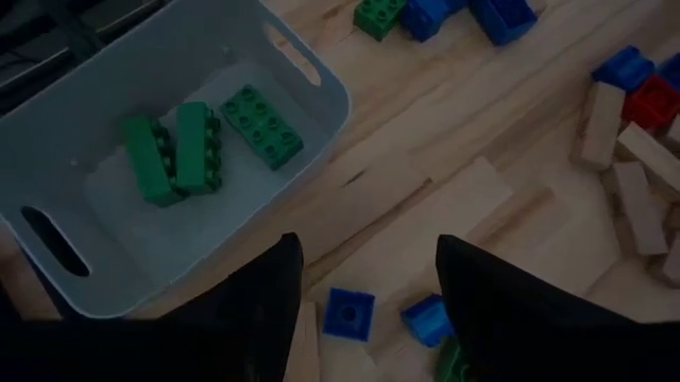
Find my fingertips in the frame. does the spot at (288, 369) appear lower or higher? Lower
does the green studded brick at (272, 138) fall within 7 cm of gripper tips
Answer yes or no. No
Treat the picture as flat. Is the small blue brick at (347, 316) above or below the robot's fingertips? Below
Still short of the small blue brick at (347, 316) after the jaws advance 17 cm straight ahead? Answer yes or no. No
